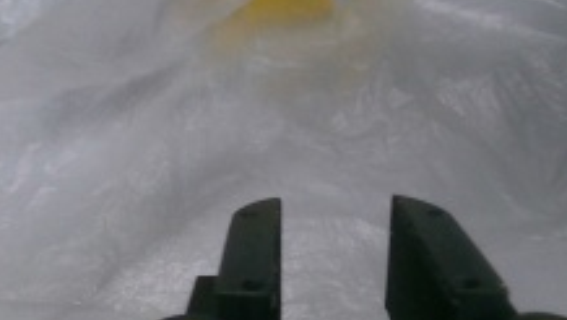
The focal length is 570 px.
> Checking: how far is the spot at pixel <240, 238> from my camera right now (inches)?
3.6
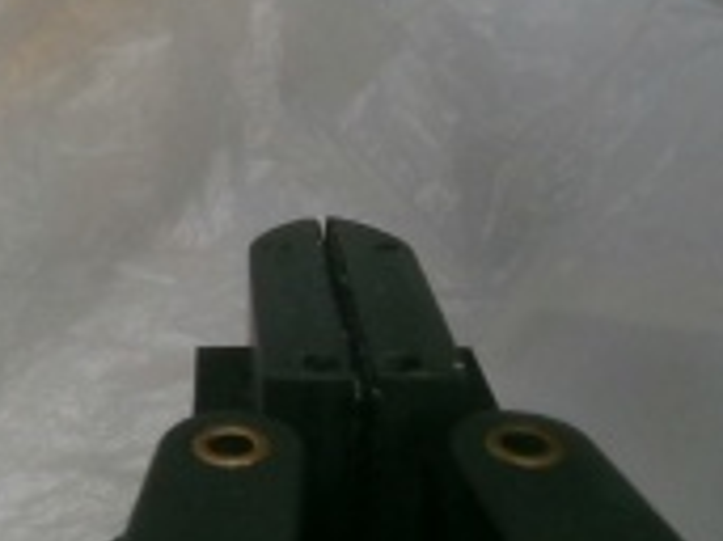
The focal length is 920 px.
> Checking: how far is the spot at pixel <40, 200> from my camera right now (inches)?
9.6
